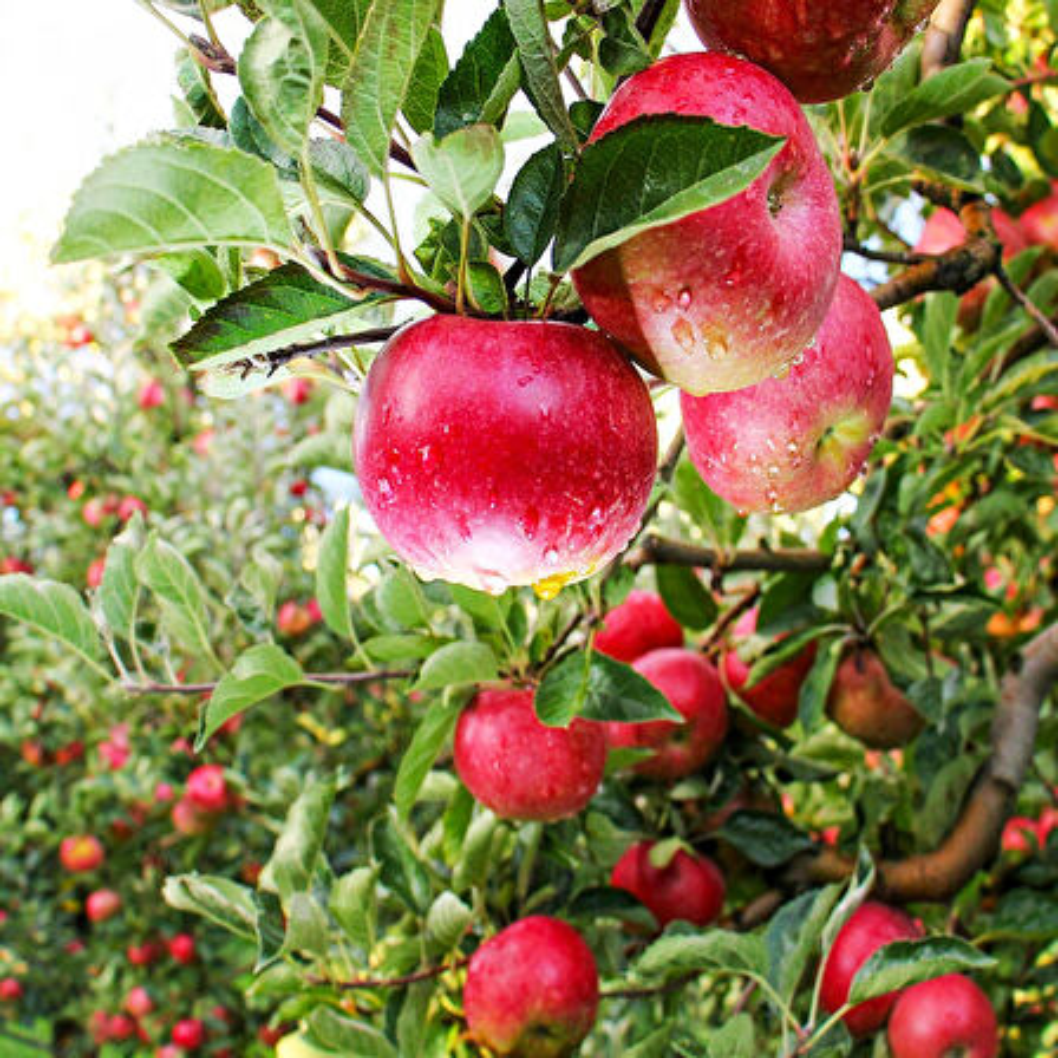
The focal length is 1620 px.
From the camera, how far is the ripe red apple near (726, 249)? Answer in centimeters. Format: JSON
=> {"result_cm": 42.3}
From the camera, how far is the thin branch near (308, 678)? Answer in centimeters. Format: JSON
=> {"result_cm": 70.7}
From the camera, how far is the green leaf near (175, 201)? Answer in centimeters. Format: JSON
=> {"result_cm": 38.5}
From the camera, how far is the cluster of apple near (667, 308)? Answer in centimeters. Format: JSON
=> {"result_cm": 42.7}
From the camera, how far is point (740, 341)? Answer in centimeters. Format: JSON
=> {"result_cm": 43.6}
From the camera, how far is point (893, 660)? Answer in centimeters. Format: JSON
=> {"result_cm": 86.1}
